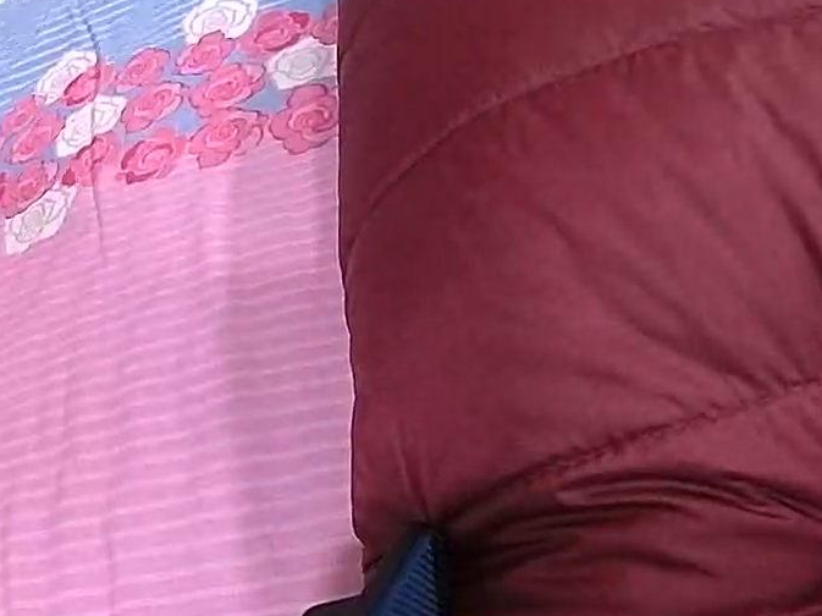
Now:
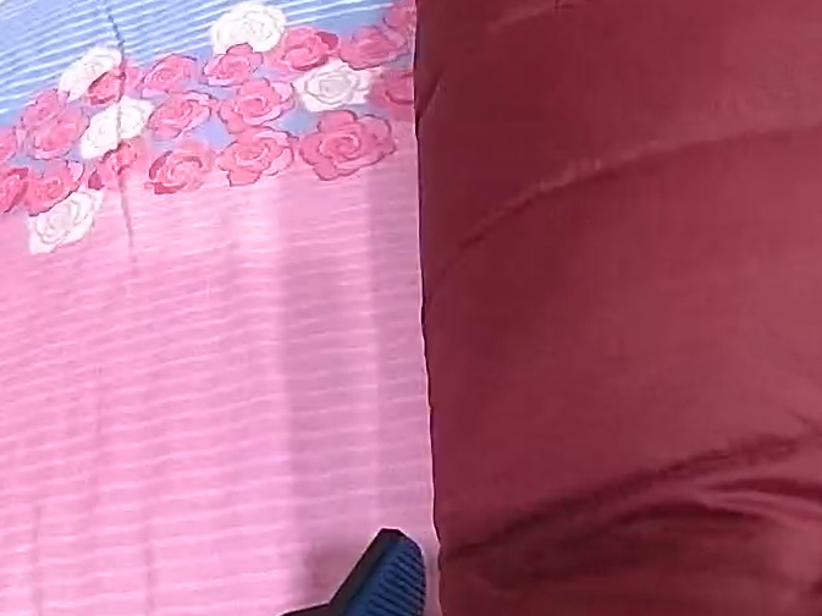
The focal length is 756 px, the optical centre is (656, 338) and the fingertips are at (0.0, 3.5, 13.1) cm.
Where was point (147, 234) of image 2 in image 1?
[117, 224]
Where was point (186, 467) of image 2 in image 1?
[150, 454]
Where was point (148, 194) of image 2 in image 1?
[119, 185]
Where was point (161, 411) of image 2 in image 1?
[127, 399]
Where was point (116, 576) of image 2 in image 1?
[81, 571]
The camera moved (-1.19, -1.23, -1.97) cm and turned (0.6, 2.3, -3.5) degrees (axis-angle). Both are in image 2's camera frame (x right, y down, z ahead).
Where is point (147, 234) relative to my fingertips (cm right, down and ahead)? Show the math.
In image 1: (117, 224)
Lens distortion: too large to triangulate
Estimated depth ≈ 23.3 cm
Right of the camera ≈ -19.0 cm
Down from the camera ≈ -3.9 cm
From the fingertips = (right, down, depth) - fingertips = (-19.0, -3.9, 23.3) - (0.0, 3.5, 13.1) = (-19.0, -7.4, 10.2) cm
Would closing now pinch that exact spot? no
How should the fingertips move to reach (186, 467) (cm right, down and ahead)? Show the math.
In image 1: (150, 454)
Lens distortion: too large to triangulate
Estimated depth ≈ 18.6 cm
Right of the camera ≈ -13.6 cm
Down from the camera ≈ 3.7 cm
From the fingertips = (right, down, depth) - fingertips = (-13.6, 3.7, 18.6) - (0.0, 3.5, 13.1) = (-13.6, 0.2, 5.5) cm
Would closing now pinch that exact spot? no
